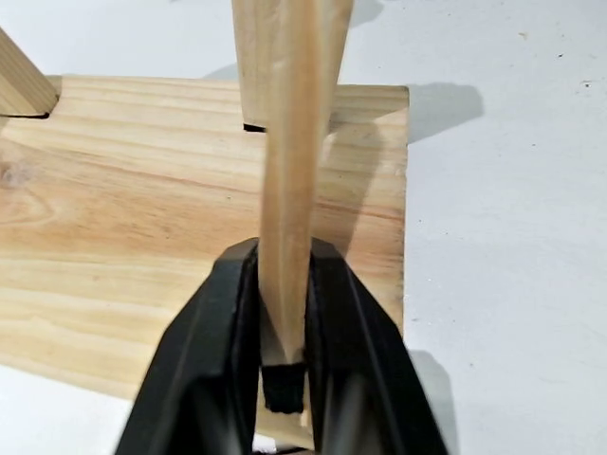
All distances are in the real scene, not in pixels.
Between the spot at pixel (274, 273) and the spot at pixel (444, 210), how far is it? No need to be exact. -> Close to 10 centimeters.
what is distance of the spot at pixel (117, 314) to the camera
No need to be exact. -> 11 centimeters, roughly.
How far is the spot at pixel (444, 210) from me, looking through this camera? No need to be exact. -> Depth: 13 centimeters.
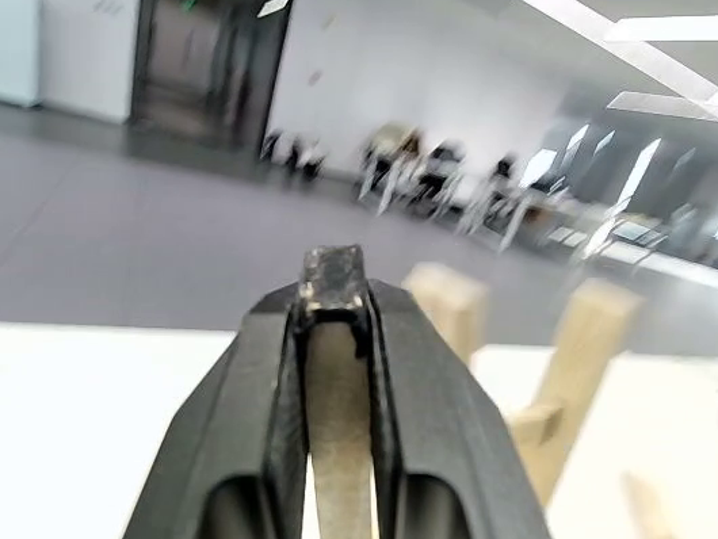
Between the spot at pixel (220, 386) and the spot at pixel (423, 364), how far is it? No need to be exact. -> Close to 3 centimeters.
what is distance of the spot at pixel (220, 386) to the camera
No need to be exact. -> 6 centimeters, roughly.
How far is the spot at pixel (235, 377) from me, looking through this camera? No need to be exact. -> Depth: 6 centimeters.
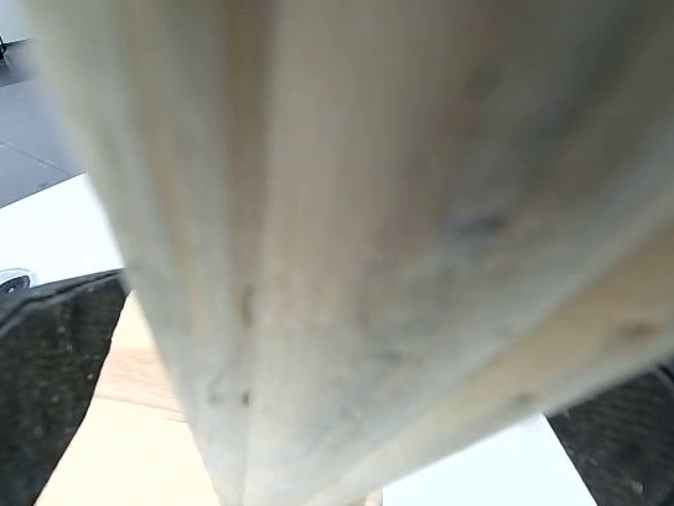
Between the spot at pixel (88, 332) and the spot at pixel (89, 391), how far is it? No need to be exact. -> Close to 1 centimeter.
what is distance of the spot at pixel (88, 332) to the camera
No need to be exact. -> 8 centimeters, roughly.
How far is the spot at pixel (13, 424) from me, looking through this camera? No need to be exact. -> Depth: 6 centimeters.
